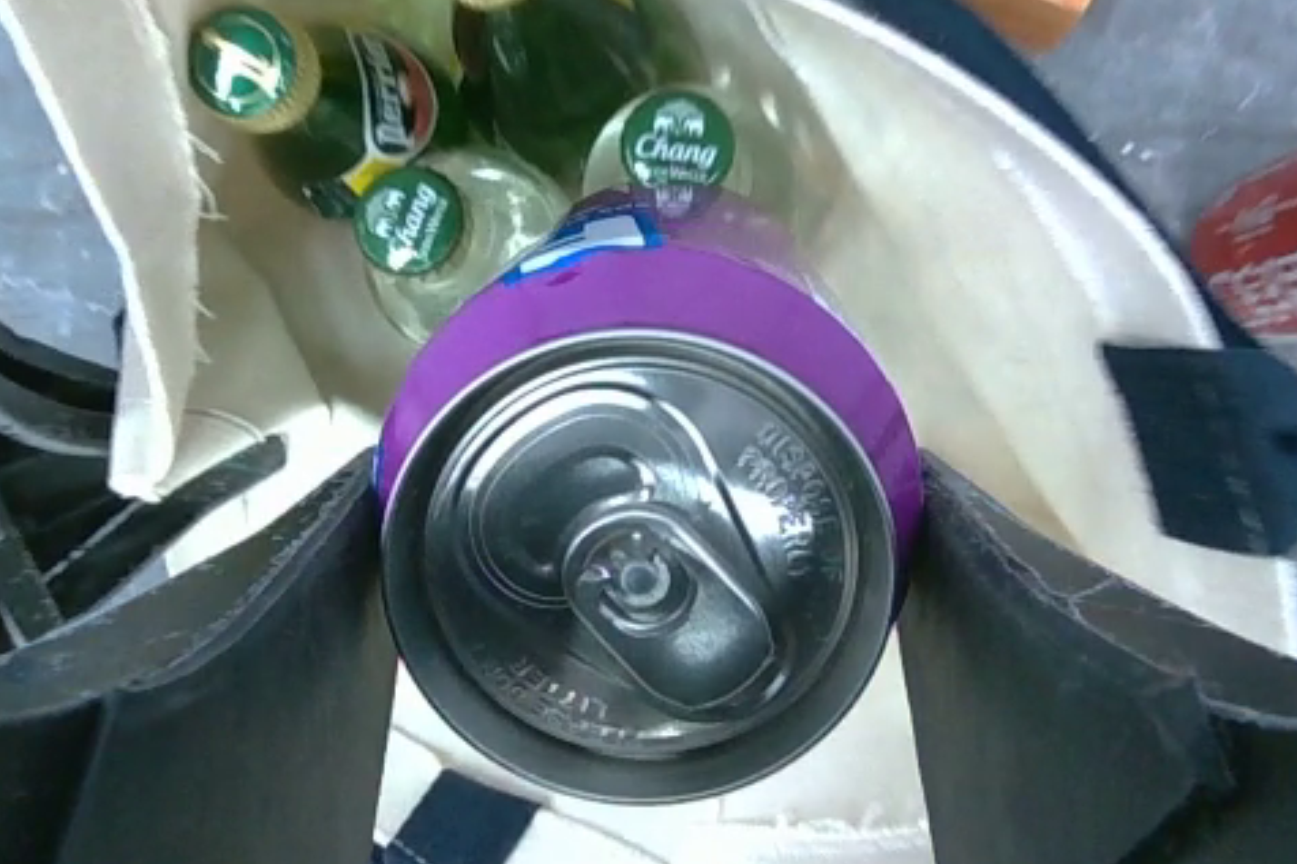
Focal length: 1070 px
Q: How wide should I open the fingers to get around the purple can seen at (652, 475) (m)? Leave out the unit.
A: 0.063
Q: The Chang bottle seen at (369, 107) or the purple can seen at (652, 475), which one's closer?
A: purple can
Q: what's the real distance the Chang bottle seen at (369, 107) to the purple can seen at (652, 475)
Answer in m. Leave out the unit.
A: 0.214
